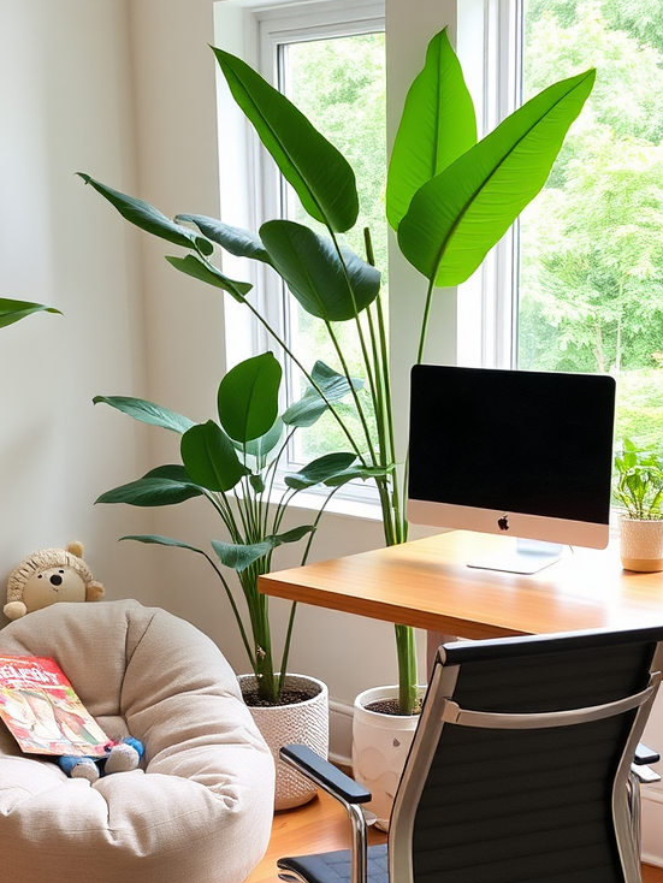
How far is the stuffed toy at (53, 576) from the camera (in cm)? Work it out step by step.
Edges: (3, 610), (103, 587)
Real size ≈ 28.6 cm
Size in the image = √((103 - 3)² + (610 - 587)²) = 103 px
Focal length ≈ 1480 px
Depth = focal length · real size / size in the image = 1480 · 28.6 / 103 = 411.0 cm
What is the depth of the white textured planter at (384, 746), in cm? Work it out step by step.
Edges: (385, 686), (382, 824)
Real size ≈ 34.1 cm
Size in the image = √((385 - 382)² + (824 - 686)²) = 138 px
Depth = focal length · real size / size in the image = 1480 · 34.1 / 138 = 365.7 cm
